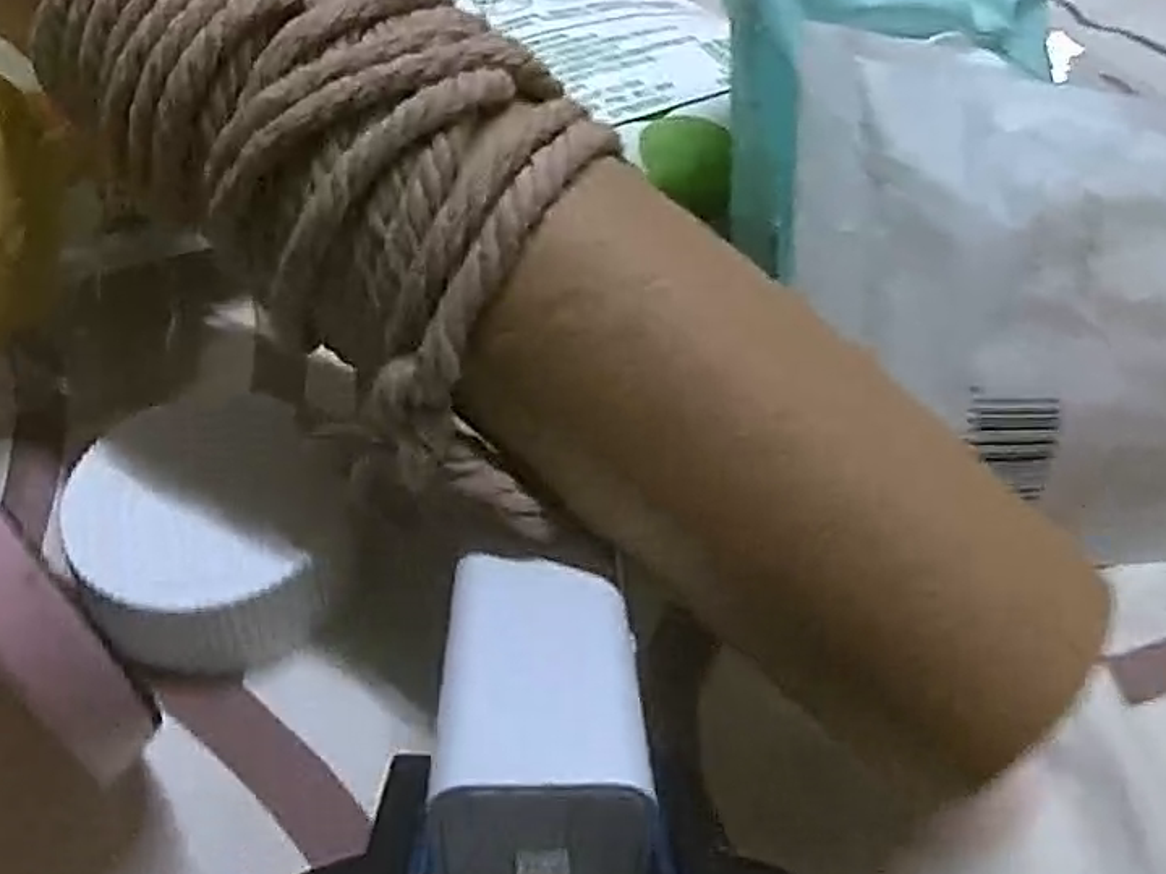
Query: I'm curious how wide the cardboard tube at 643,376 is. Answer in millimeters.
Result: Something like 37 mm.
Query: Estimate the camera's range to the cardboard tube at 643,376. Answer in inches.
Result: It's roughly 4.4 in from the lens.
